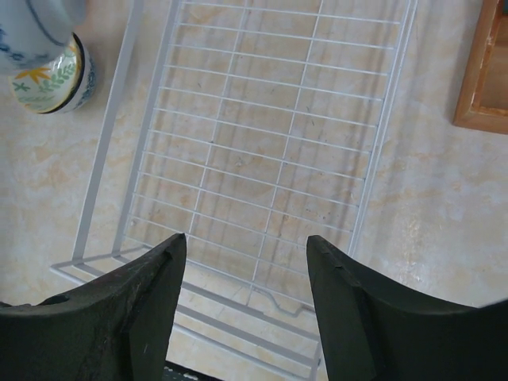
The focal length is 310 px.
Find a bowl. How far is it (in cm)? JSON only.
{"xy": [55, 87], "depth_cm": 45.2}
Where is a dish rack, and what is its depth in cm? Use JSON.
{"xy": [256, 154], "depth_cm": 37.6}
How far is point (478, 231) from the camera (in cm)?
30.9
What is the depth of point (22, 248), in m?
0.481
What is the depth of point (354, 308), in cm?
8.1
